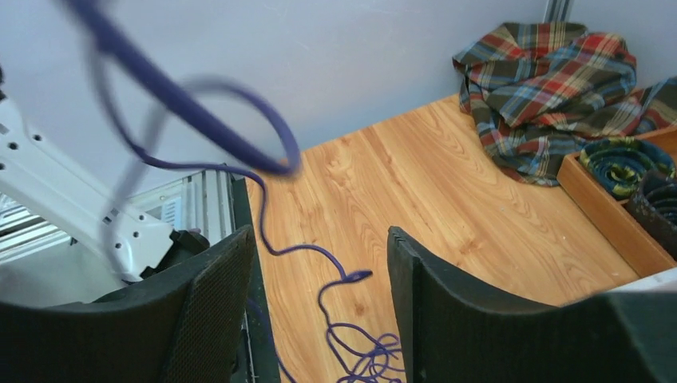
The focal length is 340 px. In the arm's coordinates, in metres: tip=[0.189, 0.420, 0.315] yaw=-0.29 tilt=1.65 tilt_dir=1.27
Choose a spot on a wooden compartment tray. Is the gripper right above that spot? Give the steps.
Wooden compartment tray: at (640, 250)
Spot straight below the gripper: below the picture
Offset right in the picture ~ 0.299 m
Offset up in the picture ~ 0.128 m
Picture right, in the arm's axes = (cos(yaw), sin(yaw)) = (cos(-0.29), sin(-0.29)) = (0.958, -0.286)
Picture up, in the arm's axes = (-sin(yaw), cos(yaw)) = (0.286, 0.958)
Move = offset right * picture right + offset up * picture up = 0.299 * (0.958, -0.286) + 0.128 * (0.286, 0.958) = (0.323, 0.037) m
Target = tip + move = (0.189, 0.420) + (0.323, 0.037) = (0.512, 0.457) m
Distance to move = sqrt(0.323**2 + 0.037**2) = 0.325 m
Lined up (within 0.02 m)? 0.325 >= 0.02, so no
